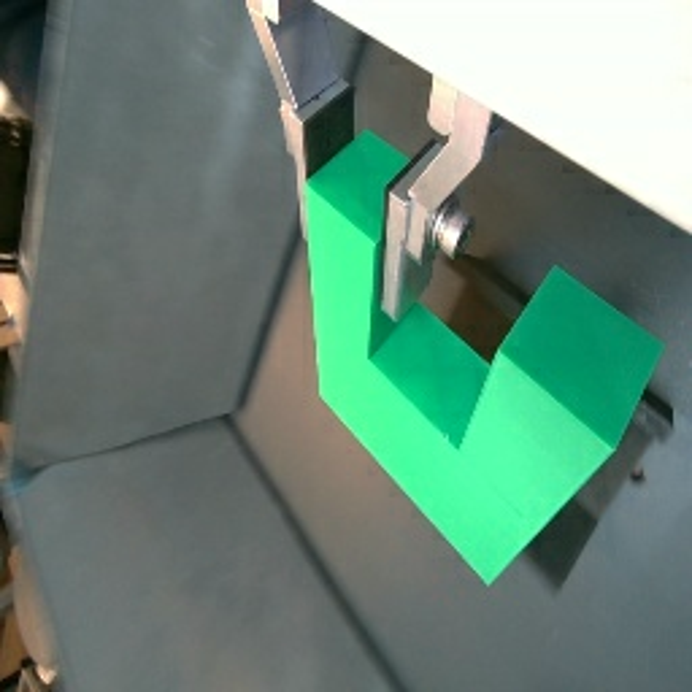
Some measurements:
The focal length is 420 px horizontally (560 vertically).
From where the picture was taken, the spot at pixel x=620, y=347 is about 11 centimeters away.
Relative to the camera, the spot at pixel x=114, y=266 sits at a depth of 37 centimeters.
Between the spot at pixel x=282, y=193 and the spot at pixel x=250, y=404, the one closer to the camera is the spot at pixel x=282, y=193.
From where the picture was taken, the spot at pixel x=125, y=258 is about 37 centimeters away.
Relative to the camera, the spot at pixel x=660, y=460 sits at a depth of 22 centimeters.
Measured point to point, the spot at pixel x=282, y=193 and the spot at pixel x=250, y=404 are 16 centimeters apart.
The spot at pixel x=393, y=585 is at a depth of 32 centimeters.
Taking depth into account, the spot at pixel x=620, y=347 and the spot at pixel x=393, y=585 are 25 centimeters apart.
